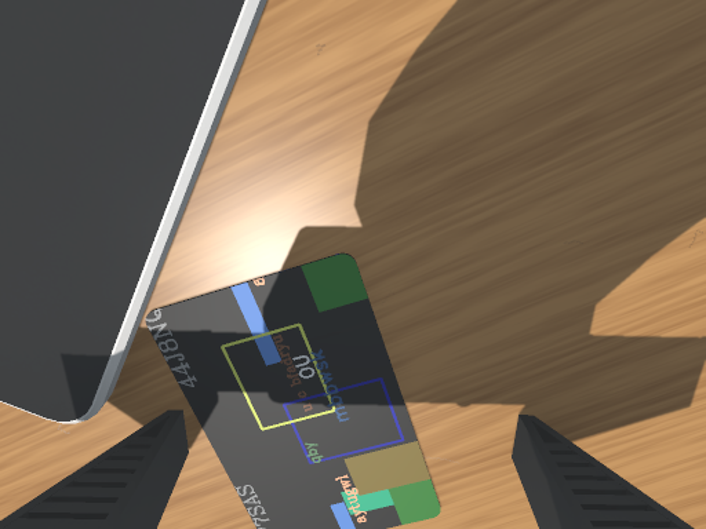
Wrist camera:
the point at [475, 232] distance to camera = 10.6 centimeters
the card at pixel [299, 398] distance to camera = 12.2 centimeters
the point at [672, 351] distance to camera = 11.7 centimeters
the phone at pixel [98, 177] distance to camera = 9.4 centimeters
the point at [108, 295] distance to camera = 10.4 centimeters
